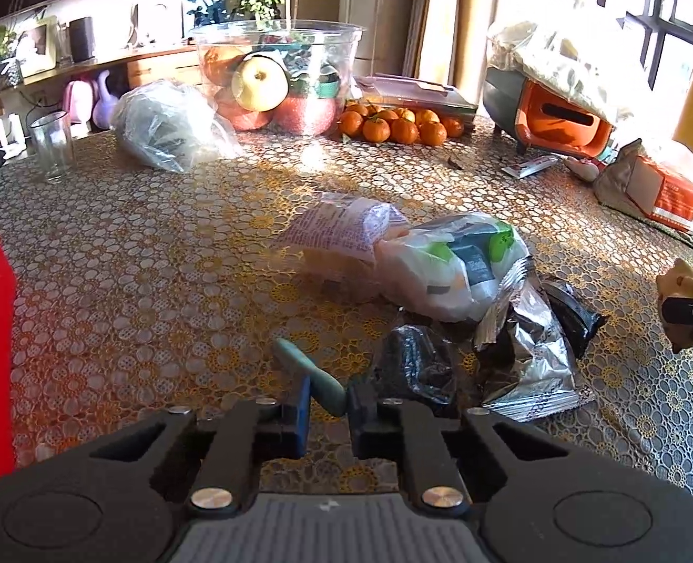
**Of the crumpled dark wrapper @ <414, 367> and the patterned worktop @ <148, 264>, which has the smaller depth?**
the crumpled dark wrapper

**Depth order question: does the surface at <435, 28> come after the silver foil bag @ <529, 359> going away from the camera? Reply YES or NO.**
YES

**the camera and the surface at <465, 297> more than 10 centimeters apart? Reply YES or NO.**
YES

